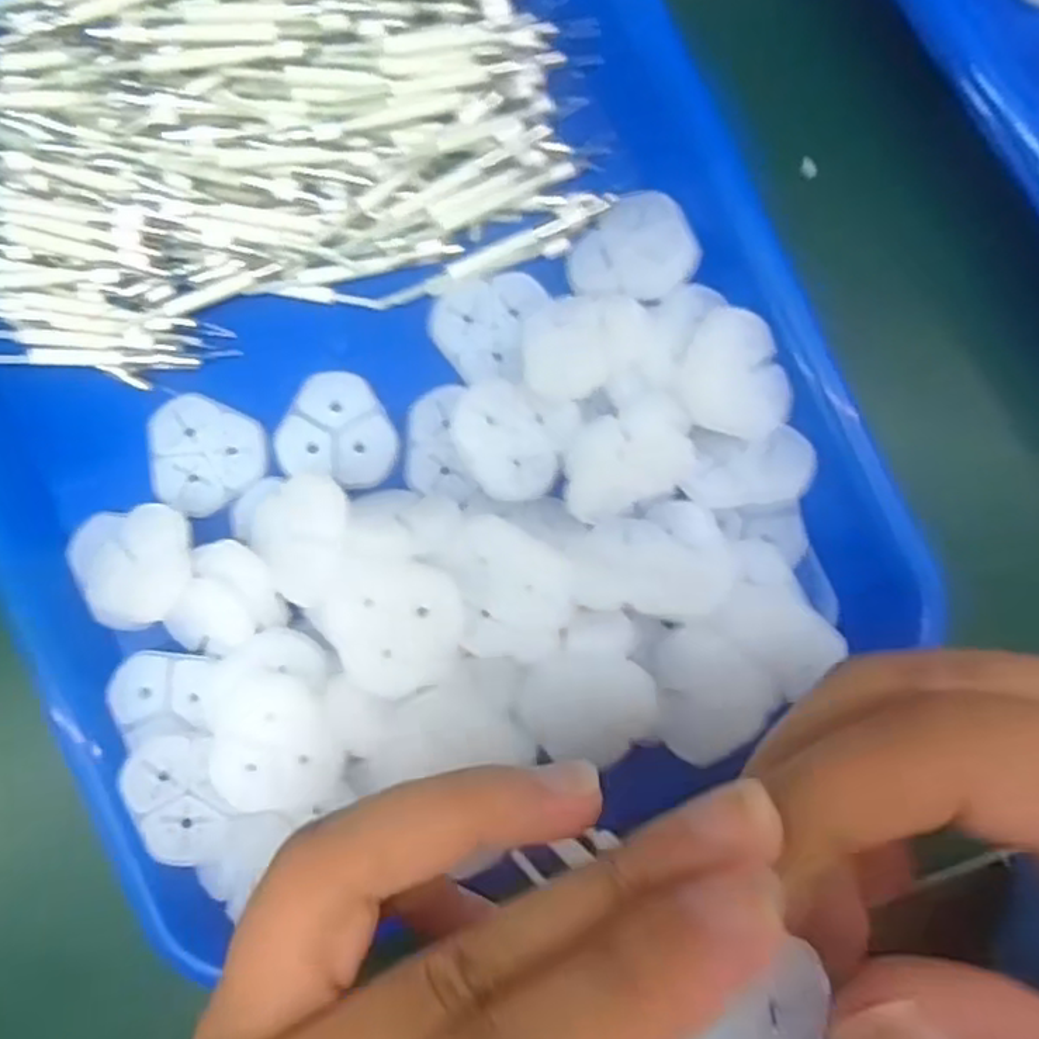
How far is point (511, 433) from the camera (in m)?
0.251
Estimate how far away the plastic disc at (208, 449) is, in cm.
26.7
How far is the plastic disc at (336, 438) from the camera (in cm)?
26.5
